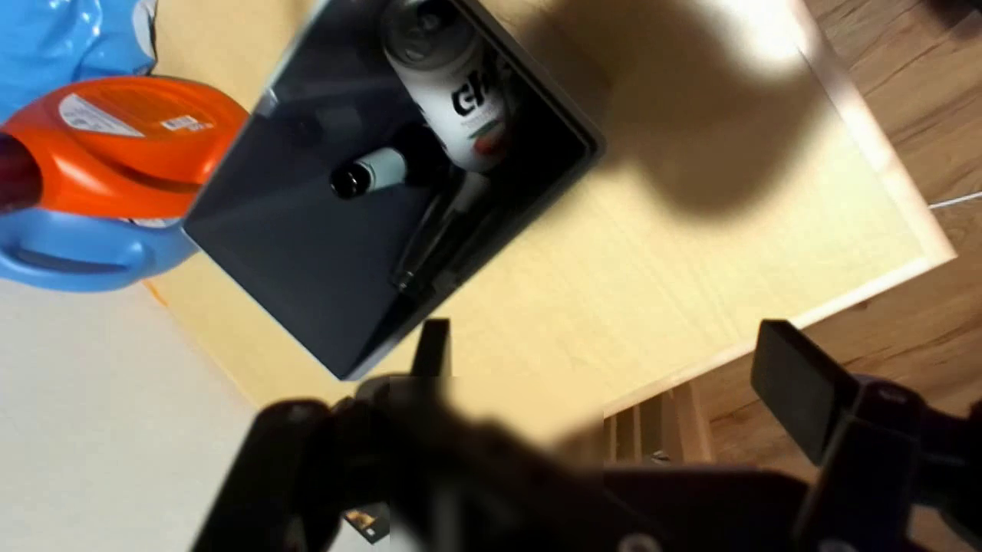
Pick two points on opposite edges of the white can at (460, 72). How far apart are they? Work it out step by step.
True size ≈ 5.2 cm
Edge pixels: (414, 101), (489, 55)
Apparent size = √((489 - 414)² + (101 - 55)²) = 88 px
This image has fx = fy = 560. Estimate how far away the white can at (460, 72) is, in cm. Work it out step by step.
Depth = focal length · true size / apparent size = 560 · 5.2 / 88 = 33.1 cm
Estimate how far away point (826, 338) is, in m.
1.479
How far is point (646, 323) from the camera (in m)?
0.669
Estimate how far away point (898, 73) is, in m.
1.192
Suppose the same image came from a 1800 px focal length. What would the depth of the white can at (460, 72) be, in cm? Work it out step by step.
Depth = focal length · true size / apparent size = 1800 · 5.2 / 88 = 106.4 cm
